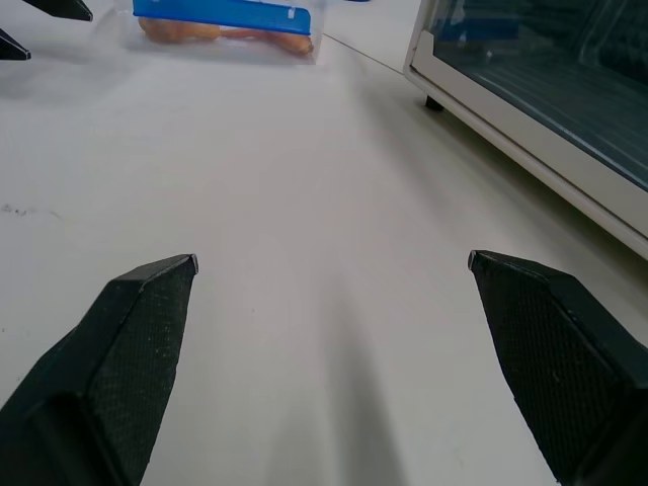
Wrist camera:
In this image, the depth of the spot at [69, 242] is roughly 7.0 in.
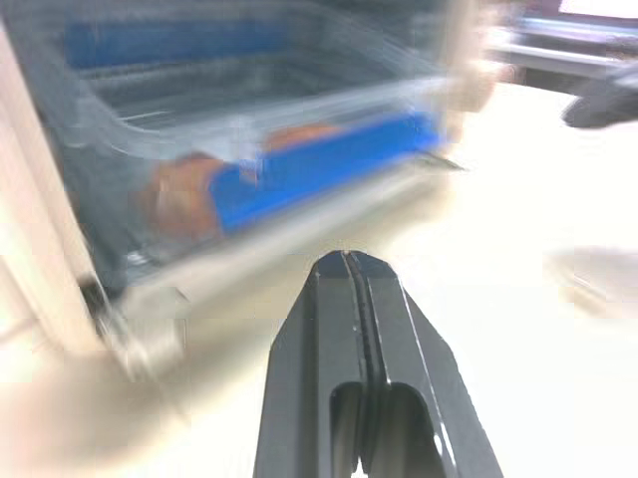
In this image, the depth of the spot at [437, 216] is roughly 10.6 in.
